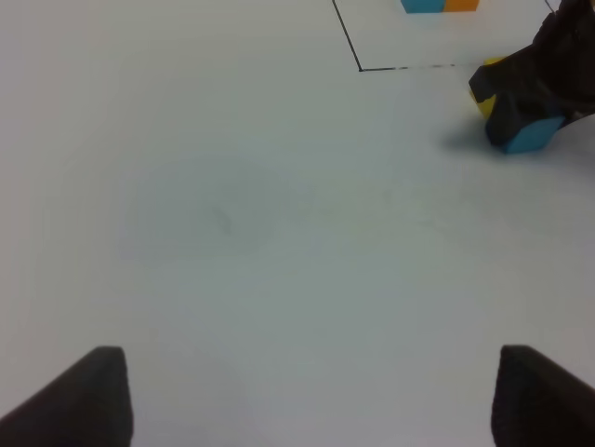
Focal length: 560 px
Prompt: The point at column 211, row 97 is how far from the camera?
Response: about 19.1 in

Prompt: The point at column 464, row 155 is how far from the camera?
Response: about 18.9 in

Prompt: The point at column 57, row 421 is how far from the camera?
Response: about 3.5 in

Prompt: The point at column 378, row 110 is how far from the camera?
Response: about 19.7 in

